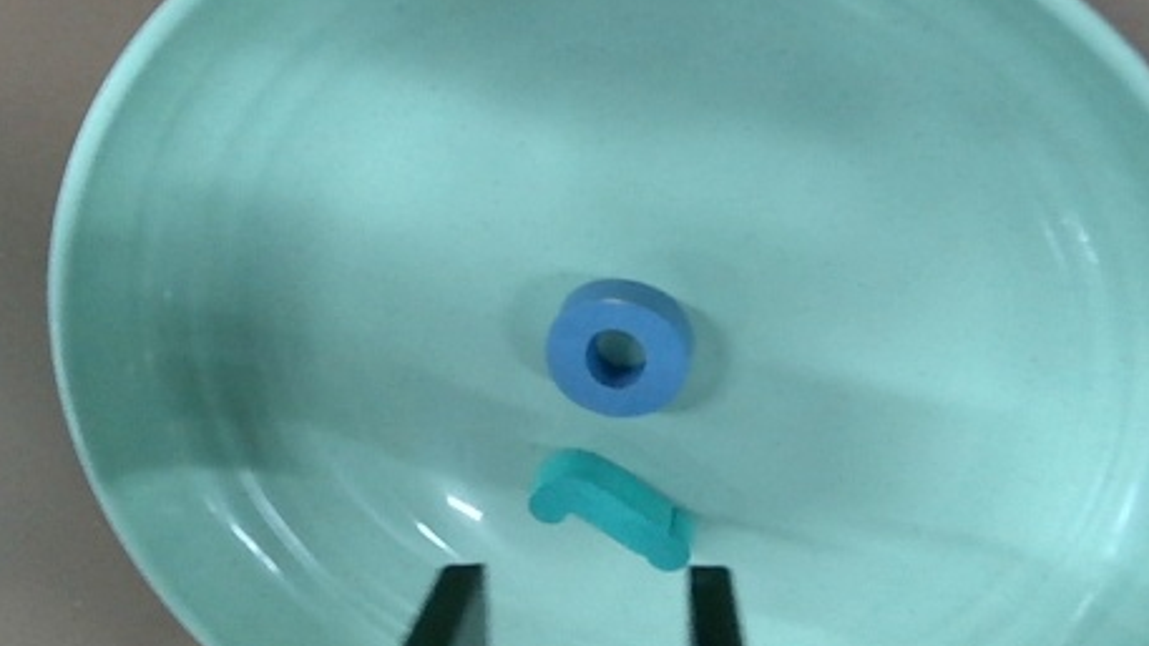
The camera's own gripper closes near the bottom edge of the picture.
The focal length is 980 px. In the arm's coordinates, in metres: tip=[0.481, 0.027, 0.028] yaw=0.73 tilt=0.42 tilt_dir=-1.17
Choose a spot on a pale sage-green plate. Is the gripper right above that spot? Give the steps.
Pale sage-green plate: at (1039, 142)
Spot straight below the gripper: (606, 521)
Error right in the image ≈ 0.066 m
Error up in the image ≈ 0.079 m
Image right, in the arm's axes = (cos(yaw), sin(yaw)) = (cos(0.73), sin(0.73)) = (0.745, 0.667)
Image up, in the arm's axes = (-sin(yaw), cos(yaw)) = (-0.667, 0.745)
Move = error right × image right + error up × image up = 0.066 × (0.745, 0.667) + 0.079 × (-0.667, 0.745) = (-0.004, 0.103) m
Target = tip + move = (0.481, 0.027) + (-0.004, 0.103) = (0.477, 0.130) m
Distance to move = √((-0.004)² + 0.103²) = 0.103 m
Lined up (within 0.02 m)? 0.103 ≥ 0.02, so no
